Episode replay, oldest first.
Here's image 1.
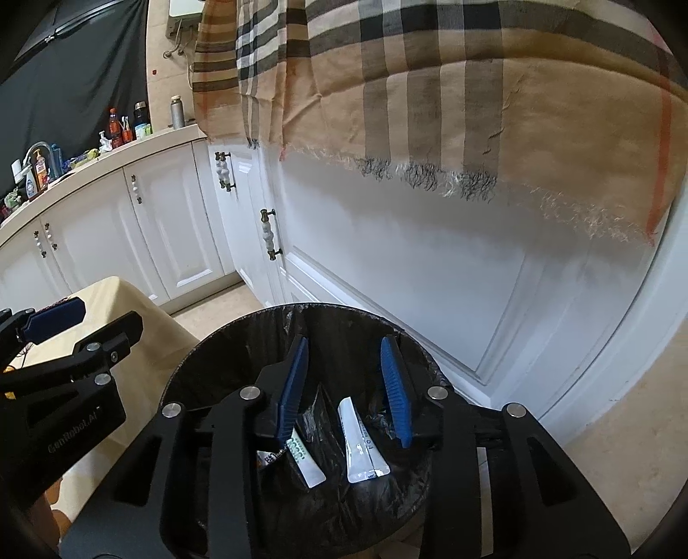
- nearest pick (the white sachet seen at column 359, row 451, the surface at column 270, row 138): The white sachet seen at column 359, row 451.
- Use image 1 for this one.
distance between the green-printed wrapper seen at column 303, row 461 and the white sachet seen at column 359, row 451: 6.6 centimeters.
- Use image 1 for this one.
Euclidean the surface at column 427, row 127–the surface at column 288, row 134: 15.0 centimeters.
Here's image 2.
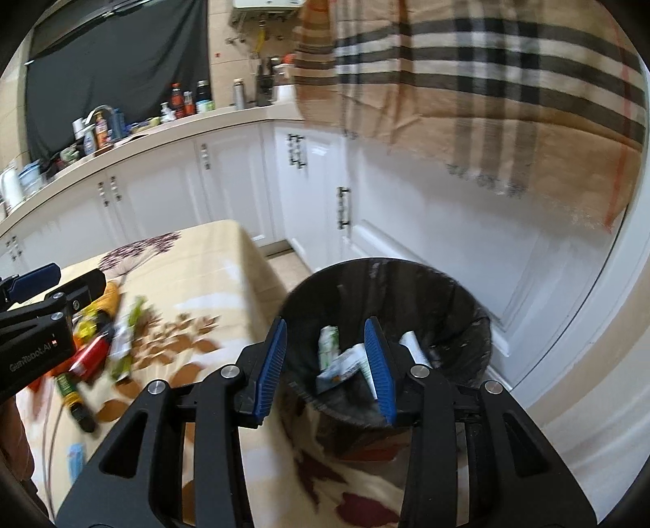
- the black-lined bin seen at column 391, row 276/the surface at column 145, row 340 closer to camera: The surface at column 145, row 340.
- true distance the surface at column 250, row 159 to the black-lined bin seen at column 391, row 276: 92.5 centimeters.
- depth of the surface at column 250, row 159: 104.4 centimeters.
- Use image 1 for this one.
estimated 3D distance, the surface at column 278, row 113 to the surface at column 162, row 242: 96.6 centimeters.
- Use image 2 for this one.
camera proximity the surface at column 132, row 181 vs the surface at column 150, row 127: The surface at column 132, row 181.
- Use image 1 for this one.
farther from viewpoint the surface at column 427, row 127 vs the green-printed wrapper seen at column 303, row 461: The green-printed wrapper seen at column 303, row 461.
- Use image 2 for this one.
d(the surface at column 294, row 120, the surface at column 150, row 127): 107.2 centimeters.
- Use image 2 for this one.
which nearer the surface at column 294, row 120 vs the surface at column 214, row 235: The surface at column 214, row 235.
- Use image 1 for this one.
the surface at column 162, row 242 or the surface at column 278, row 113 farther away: The surface at column 162, row 242.
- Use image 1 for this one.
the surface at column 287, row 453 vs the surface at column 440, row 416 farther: The surface at column 287, row 453.
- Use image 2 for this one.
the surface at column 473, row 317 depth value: 29.7 centimeters.
